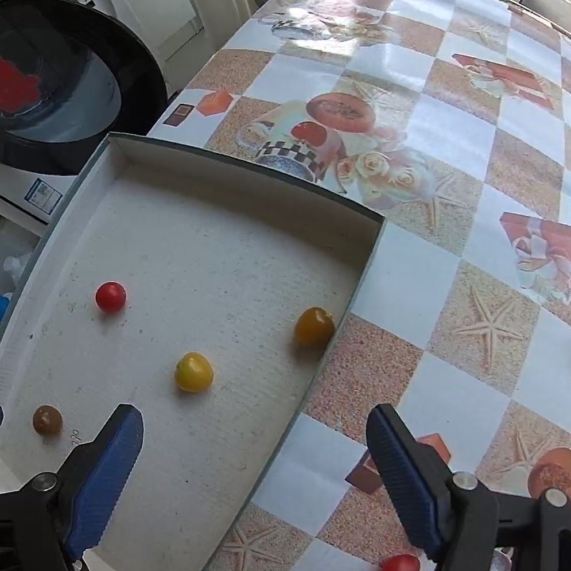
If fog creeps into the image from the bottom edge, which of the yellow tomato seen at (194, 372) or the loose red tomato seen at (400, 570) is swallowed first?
the loose red tomato
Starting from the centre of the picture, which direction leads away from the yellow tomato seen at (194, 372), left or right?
right
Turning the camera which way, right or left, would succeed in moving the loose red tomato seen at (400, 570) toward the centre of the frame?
right
